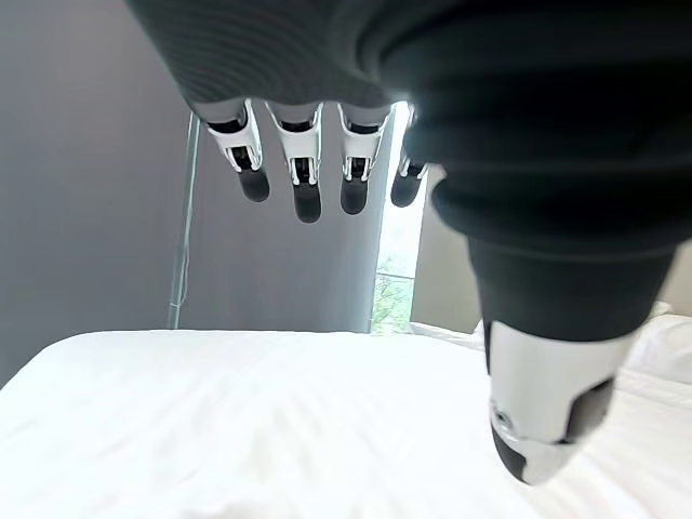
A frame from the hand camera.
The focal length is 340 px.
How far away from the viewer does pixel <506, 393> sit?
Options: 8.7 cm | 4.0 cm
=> 8.7 cm
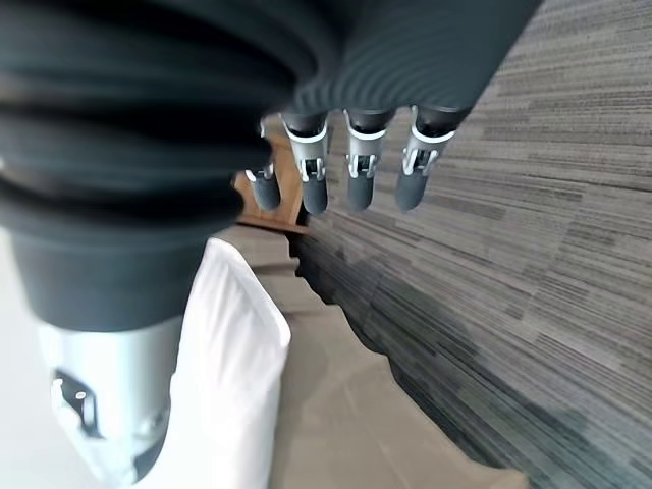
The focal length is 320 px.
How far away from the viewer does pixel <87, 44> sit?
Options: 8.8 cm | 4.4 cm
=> 4.4 cm
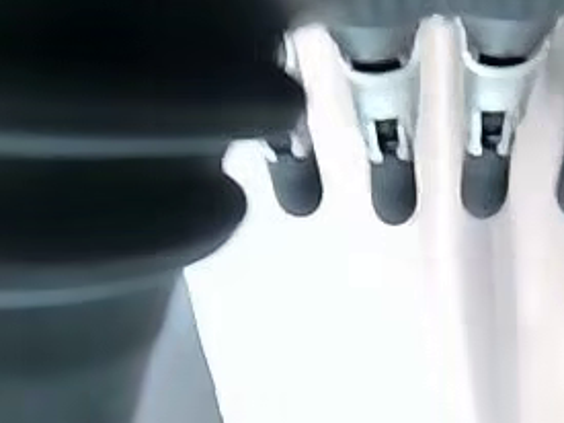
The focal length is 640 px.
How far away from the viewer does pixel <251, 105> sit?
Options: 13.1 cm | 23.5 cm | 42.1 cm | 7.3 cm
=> 7.3 cm
